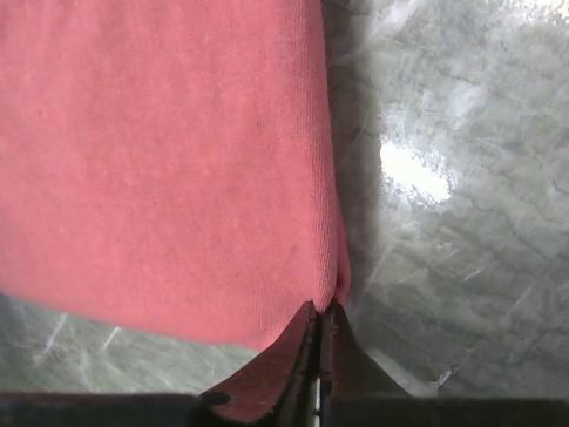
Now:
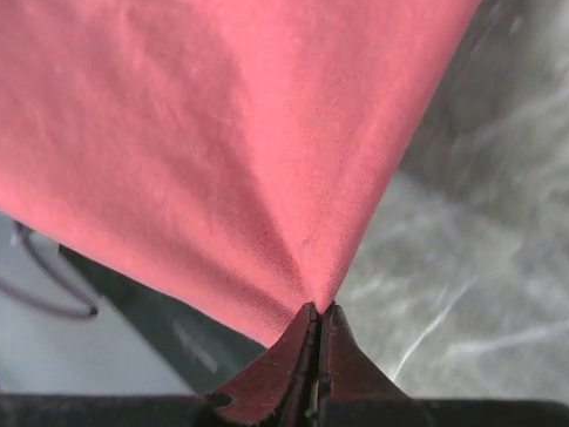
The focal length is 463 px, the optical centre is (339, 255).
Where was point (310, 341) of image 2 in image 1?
on the gripper
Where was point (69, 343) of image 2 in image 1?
out of view
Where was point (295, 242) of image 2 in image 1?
moved
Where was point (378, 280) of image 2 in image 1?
out of view
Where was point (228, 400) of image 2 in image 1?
on the gripper
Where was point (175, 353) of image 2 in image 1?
out of view
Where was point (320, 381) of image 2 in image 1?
on the gripper
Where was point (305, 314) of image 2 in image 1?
on the gripper
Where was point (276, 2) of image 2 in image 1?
out of view
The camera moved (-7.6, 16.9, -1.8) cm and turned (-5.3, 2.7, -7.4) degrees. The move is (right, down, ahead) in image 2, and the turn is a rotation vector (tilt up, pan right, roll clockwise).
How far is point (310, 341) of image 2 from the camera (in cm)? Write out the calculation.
In image 1: it moves with the camera, so can't triangulate
Depth by eye ≈ 10.7 cm
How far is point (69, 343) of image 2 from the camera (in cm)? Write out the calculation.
In image 1: out of view, so can't triangulate
Depth by eye ≈ 52.1 cm
